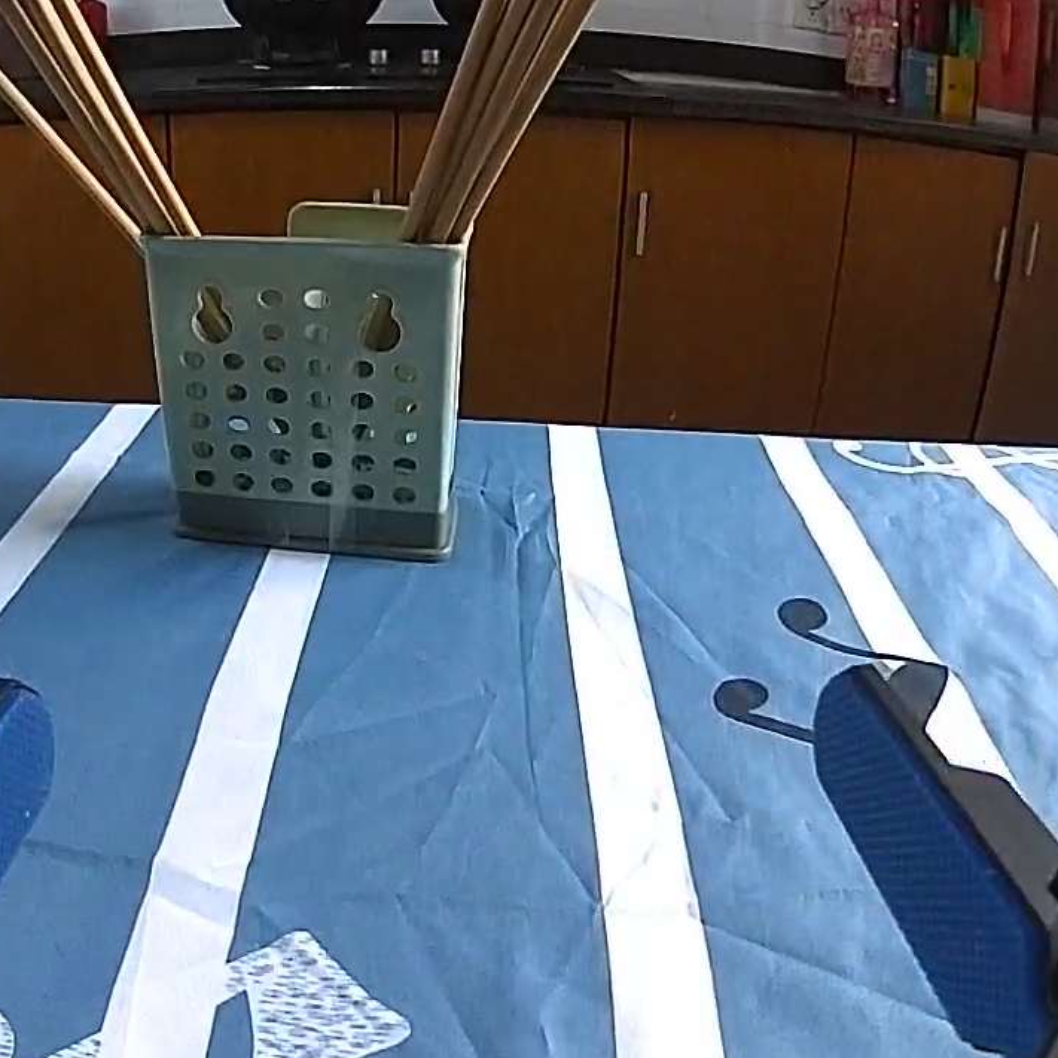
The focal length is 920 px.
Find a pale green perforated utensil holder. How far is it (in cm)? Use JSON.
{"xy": [308, 354], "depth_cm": 36.7}
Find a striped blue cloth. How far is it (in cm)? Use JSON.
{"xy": [424, 999], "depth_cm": 20.3}
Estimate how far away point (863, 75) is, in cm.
180.3
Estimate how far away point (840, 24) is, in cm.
184.7
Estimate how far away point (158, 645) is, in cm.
33.6
